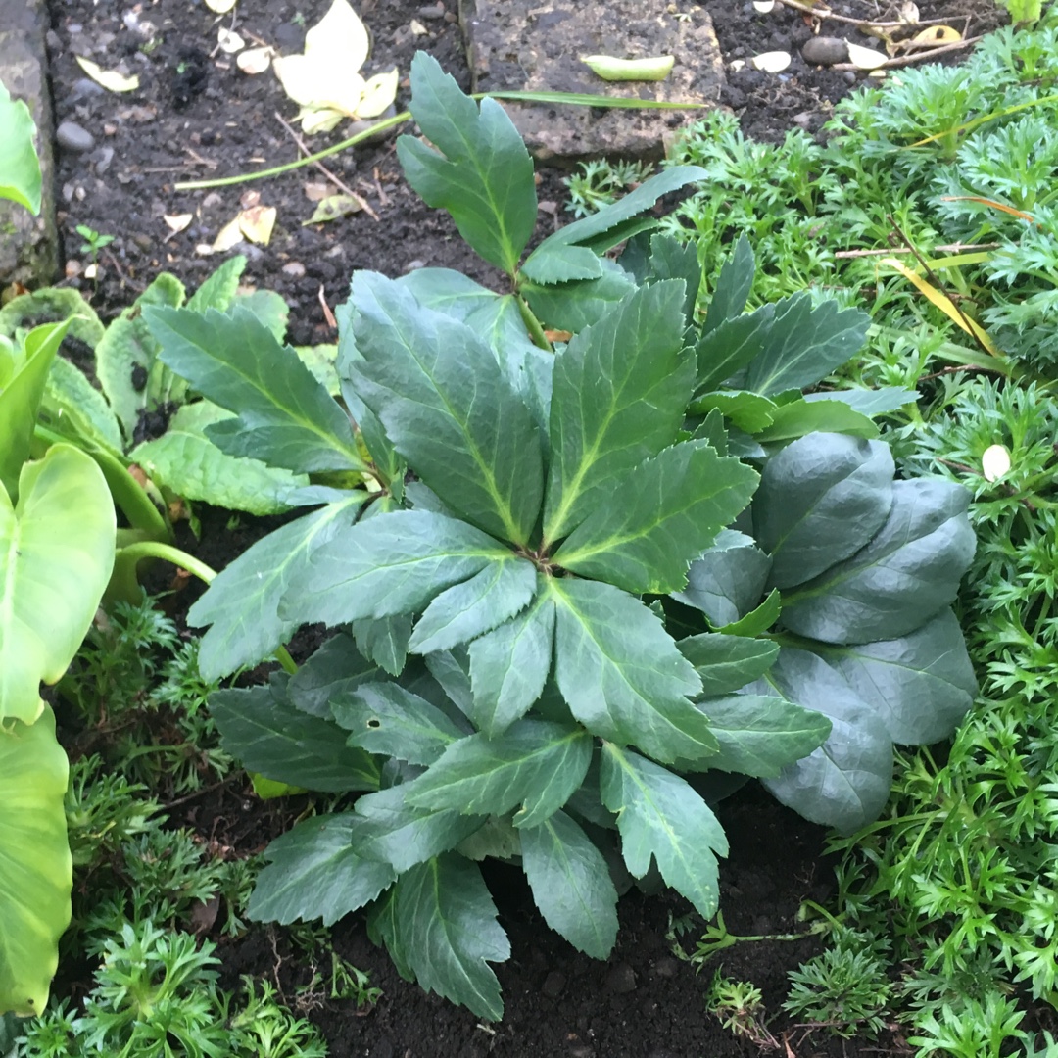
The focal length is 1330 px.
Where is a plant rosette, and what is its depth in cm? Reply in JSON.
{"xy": [521, 566], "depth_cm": 56.8}
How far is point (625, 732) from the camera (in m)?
0.534
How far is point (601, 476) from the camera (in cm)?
56.0
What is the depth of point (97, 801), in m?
0.713
